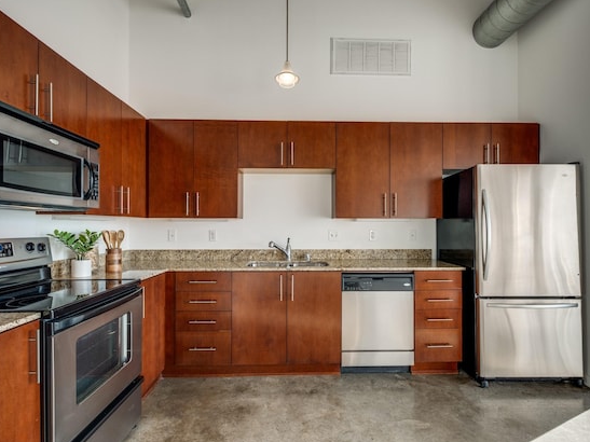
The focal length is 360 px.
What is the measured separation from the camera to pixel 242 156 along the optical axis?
3223 mm

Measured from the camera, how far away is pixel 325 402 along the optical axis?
258 cm

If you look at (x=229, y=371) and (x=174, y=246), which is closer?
(x=229, y=371)

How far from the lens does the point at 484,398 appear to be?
2610 mm

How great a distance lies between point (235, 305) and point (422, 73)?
2909 millimetres

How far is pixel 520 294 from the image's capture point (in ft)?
9.14

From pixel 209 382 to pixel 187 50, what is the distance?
3093 mm

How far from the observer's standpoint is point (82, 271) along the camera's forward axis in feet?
8.06

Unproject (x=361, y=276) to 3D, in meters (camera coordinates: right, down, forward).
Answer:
(0.56, 0.46, 2.99)

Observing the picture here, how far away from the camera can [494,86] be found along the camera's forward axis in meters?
3.66

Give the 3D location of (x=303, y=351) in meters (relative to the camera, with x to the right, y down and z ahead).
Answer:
(0.07, 1.08, 2.98)

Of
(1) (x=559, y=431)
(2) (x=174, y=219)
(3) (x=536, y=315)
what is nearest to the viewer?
(1) (x=559, y=431)

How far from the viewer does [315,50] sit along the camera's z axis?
365cm

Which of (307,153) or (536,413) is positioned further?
(307,153)

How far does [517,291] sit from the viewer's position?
9.14 feet

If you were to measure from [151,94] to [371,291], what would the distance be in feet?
9.25

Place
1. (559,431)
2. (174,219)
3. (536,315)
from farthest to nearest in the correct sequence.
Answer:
(174,219), (536,315), (559,431)

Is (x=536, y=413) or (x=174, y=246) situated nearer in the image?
(x=536, y=413)

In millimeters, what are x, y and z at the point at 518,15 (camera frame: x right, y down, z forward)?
(1941, -1786, 3101)

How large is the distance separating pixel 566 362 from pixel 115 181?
3661mm

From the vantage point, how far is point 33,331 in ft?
4.76

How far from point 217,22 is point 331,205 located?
2.15 metres

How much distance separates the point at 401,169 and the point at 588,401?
2198 mm
